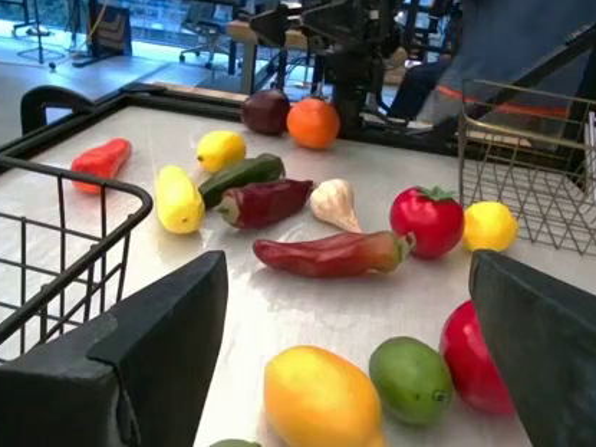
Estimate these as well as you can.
Estimate the actual length of the long red pepper located at column 345, row 255.
The longest side of the long red pepper located at column 345, row 255 is approximately 0.129 meters.
Jaw opening for the orange fruit located at column 312, row 122?
Measured across, the orange fruit located at column 312, row 122 comes to 0.074 meters.
Can I get the width of the red tomato located at column 427, row 214?
The real width of the red tomato located at column 427, row 214 is roughly 0.066 meters.
